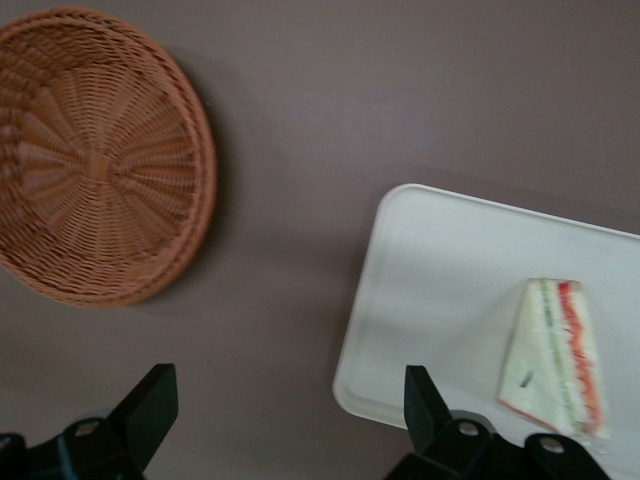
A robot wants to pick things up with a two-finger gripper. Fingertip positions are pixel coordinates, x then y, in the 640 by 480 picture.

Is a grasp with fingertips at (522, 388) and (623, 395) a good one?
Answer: Yes

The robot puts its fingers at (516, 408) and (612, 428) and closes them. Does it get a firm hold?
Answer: Yes

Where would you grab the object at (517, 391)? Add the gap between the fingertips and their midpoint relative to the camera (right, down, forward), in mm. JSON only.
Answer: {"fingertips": [[571, 435], [610, 365]], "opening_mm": 71, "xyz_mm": [232, 135, 334]}

